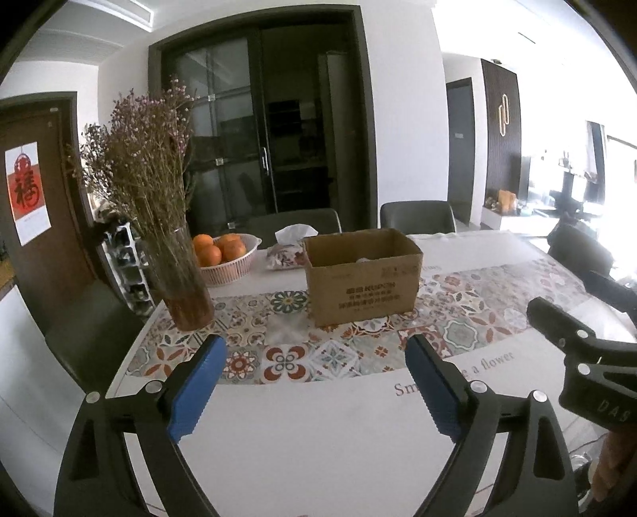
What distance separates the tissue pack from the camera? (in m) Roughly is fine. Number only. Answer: 0.74
